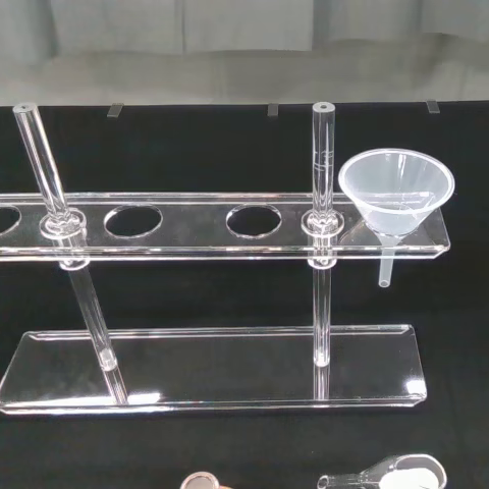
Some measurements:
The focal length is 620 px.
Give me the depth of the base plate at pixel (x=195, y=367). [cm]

62.1

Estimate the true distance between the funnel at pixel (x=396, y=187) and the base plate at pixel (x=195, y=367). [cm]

27.3

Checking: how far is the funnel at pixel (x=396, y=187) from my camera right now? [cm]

51.7

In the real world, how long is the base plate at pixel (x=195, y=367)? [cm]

40.7

